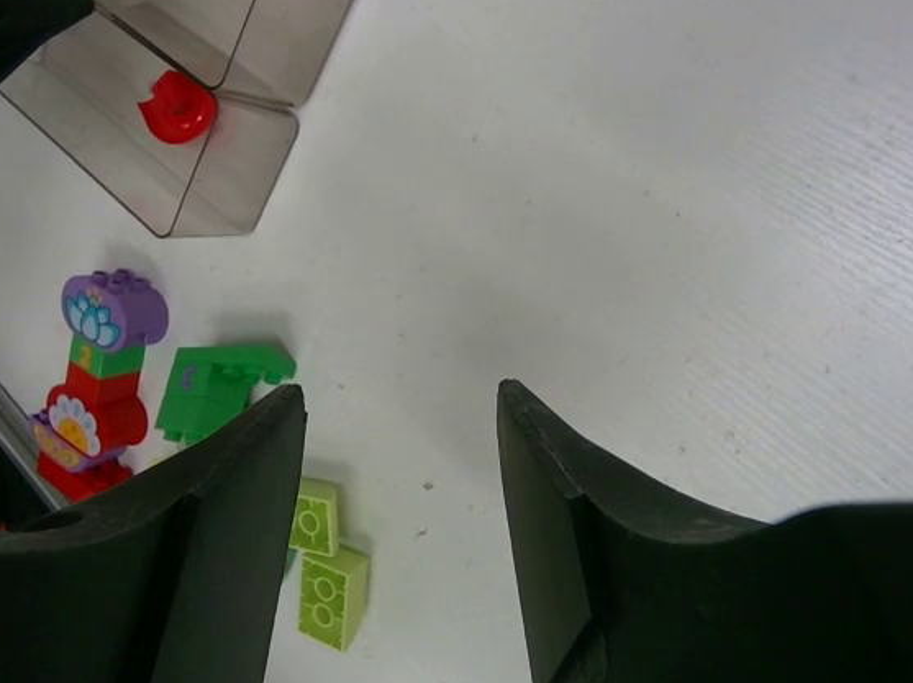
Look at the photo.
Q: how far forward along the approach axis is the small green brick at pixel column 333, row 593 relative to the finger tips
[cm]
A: 2.5 cm
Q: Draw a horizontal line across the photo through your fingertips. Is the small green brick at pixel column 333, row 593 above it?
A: no
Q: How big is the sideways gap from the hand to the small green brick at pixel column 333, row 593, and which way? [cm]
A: 4.2 cm to the left
